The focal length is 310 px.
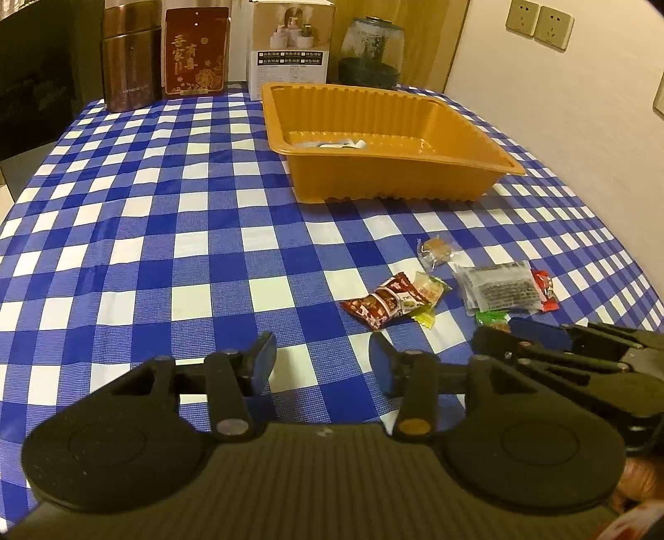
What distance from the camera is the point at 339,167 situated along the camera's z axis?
254 millimetres

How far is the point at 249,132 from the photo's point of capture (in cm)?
37.9

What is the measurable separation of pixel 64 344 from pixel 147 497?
7.14 inches

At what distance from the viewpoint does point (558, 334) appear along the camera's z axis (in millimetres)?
148

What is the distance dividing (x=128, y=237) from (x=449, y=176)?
30.3 centimetres

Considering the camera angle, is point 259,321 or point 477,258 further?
point 477,258

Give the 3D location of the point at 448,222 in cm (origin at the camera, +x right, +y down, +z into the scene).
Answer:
(12.8, -4.2, 29.8)

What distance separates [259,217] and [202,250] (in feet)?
0.199

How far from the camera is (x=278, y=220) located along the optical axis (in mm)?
265

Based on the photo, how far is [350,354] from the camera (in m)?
0.187

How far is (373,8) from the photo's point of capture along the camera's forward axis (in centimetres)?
50.3

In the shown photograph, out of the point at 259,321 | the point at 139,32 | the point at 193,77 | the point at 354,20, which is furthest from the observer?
the point at 354,20

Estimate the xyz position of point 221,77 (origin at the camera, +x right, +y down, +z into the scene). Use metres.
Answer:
(-0.179, -0.322, 0.450)

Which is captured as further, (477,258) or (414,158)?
(477,258)

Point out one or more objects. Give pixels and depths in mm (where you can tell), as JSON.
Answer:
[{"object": "checkered tabletop", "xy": [165, 249], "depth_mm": 220}, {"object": "white carton", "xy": [290, 45], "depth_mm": 417}, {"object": "glass jar", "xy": [371, 52]}, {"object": "red box", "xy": [196, 52], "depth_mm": 398}, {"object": "brown tin", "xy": [132, 57], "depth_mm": 346}]

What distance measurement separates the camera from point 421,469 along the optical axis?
1.84 inches

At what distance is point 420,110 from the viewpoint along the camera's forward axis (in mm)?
410

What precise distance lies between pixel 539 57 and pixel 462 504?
0.737m
